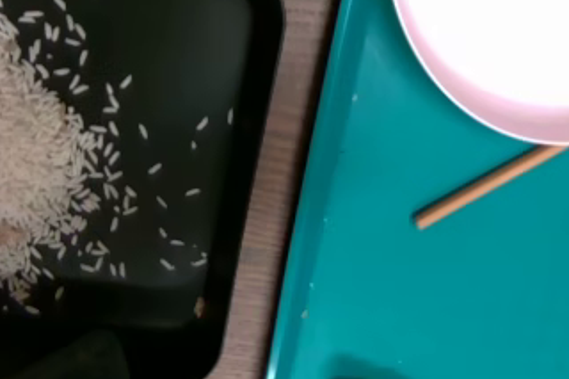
Operator: In which direction and by how much should the end effector translate sideways to align with the teal tray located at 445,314 in meters? Roughly is fine.
Robot: Right by 0.05 metres.
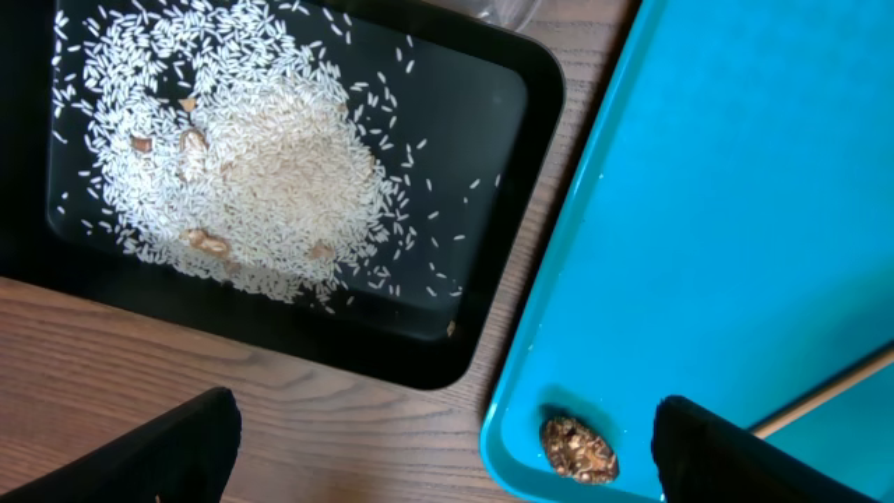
Operator: In which direction and by how much should the end effector translate sideways to align with the teal tray located at 713,299 in meters? Roughly is fine.
Robot: Right by 0.16 metres.
